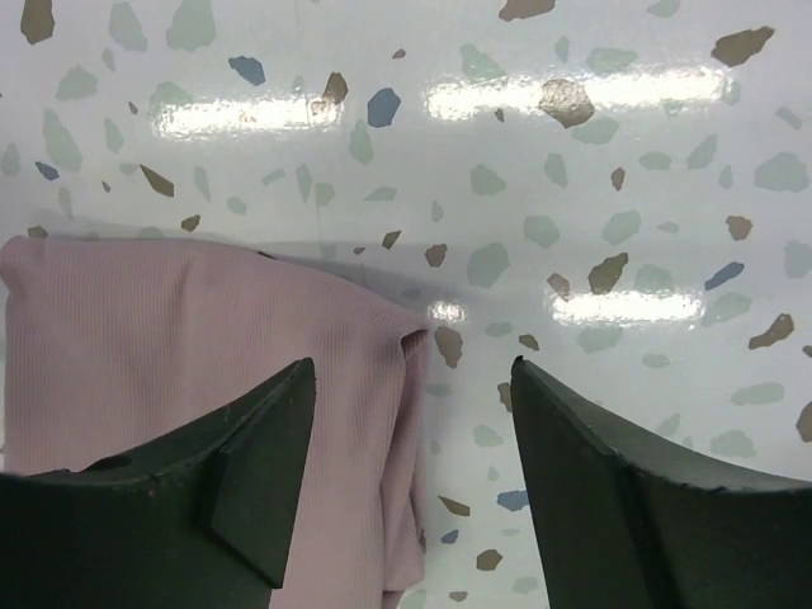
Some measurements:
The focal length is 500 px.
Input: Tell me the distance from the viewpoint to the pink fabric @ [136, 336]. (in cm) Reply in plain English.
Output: The z-distance from the camera to the pink fabric is 22.4 cm.
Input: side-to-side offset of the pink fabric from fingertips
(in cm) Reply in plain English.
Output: The side-to-side move that centers the gripper on the pink fabric is 12.5 cm to the left.
